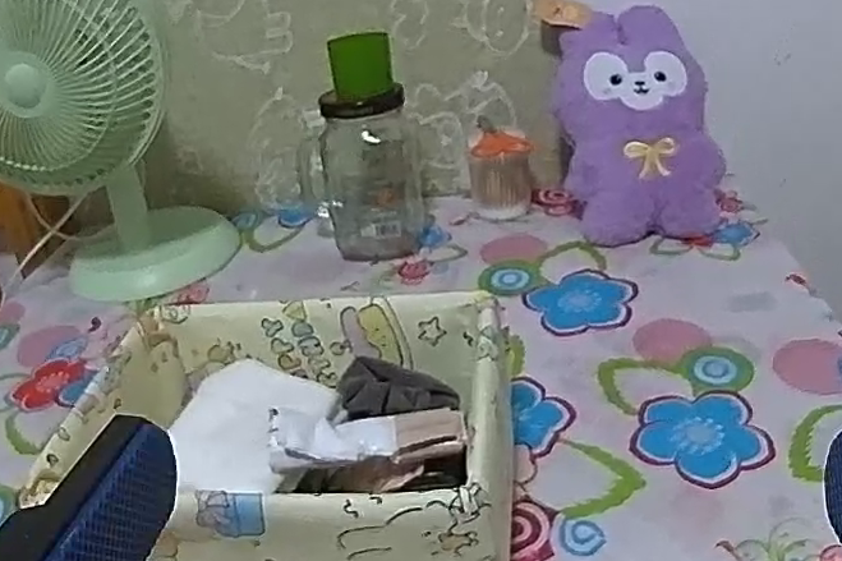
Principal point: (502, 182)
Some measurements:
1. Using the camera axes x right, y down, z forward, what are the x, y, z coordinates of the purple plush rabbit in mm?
[118, -63, 650]
